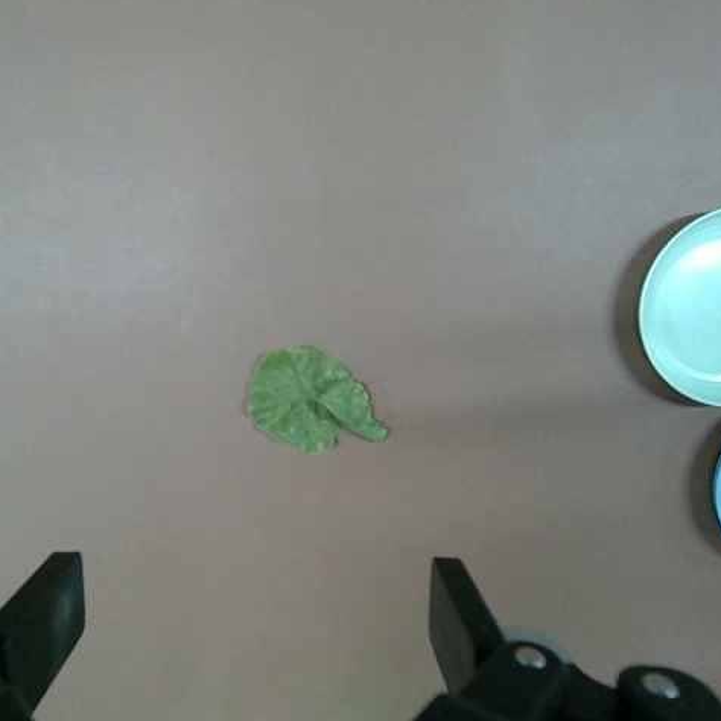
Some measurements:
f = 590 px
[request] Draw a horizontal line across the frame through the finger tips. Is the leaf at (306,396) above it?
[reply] Yes.
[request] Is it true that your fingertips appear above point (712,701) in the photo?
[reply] Yes.
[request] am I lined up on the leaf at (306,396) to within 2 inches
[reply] Yes.
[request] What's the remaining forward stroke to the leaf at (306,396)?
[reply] About 17.3 inches.
